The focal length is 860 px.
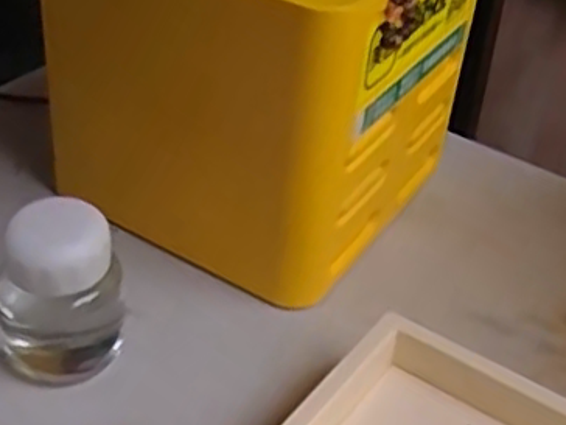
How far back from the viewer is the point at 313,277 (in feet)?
1.992

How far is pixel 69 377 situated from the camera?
0.539 metres

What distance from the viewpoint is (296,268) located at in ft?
1.974

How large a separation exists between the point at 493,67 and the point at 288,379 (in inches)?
54.63

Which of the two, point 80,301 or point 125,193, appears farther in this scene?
point 125,193

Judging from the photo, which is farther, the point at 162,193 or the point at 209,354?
the point at 162,193

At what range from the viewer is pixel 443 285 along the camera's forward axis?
2.113ft

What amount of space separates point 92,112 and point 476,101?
54.40 inches

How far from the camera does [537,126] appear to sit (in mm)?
1830

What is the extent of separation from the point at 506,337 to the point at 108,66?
334mm

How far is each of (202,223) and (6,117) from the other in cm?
27.3

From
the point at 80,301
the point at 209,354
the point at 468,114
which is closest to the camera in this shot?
the point at 80,301

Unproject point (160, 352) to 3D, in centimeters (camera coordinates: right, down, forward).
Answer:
(-8.0, 9.1, 56.5)

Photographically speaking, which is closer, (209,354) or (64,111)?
(209,354)

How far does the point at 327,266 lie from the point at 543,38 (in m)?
1.270

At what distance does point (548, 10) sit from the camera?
1683 mm

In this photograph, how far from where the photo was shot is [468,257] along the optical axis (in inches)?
26.39

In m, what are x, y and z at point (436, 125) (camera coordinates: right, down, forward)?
(0.125, -0.071, 0.707)

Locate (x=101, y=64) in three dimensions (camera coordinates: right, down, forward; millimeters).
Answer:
(-126, -103, 595)

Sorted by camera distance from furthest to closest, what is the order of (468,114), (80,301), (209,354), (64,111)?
(468,114) > (64,111) > (209,354) > (80,301)

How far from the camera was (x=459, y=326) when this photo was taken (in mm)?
612

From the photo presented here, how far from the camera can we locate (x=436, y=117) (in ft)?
2.291

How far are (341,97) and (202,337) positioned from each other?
18.5cm
